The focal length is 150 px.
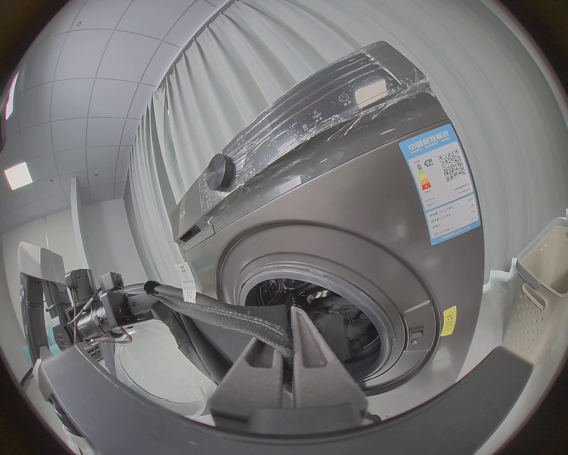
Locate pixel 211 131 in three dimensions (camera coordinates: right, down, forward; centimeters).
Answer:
(-52.9, -69.8, 94.0)

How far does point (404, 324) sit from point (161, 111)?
2291 millimetres

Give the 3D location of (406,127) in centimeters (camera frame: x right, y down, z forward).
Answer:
(12.3, -10.1, 11.2)

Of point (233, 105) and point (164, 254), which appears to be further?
point (164, 254)

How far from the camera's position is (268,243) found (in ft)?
0.781

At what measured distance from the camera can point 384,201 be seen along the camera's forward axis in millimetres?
144

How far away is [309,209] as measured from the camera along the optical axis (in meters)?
0.186

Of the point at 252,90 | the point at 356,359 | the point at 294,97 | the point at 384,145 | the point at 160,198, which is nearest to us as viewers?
the point at 384,145

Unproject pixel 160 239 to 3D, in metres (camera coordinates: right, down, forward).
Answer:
(-1.372, 0.126, 1.420)

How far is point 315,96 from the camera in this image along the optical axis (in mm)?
147

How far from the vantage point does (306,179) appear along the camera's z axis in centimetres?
17.7

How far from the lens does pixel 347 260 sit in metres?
0.184

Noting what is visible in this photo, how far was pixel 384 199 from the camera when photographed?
0.469 ft

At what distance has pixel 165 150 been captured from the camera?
3.782 feet

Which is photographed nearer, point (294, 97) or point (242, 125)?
point (294, 97)

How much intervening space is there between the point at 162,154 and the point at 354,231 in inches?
70.75

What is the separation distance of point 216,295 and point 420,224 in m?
0.433

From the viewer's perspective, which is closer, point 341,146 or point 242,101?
point 341,146

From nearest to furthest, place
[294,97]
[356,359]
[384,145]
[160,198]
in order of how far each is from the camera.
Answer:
1. [384,145]
2. [294,97]
3. [356,359]
4. [160,198]

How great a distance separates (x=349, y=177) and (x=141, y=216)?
244.9 centimetres

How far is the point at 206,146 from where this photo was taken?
3.214 ft

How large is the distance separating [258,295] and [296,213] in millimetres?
257

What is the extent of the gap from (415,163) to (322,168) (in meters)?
0.100
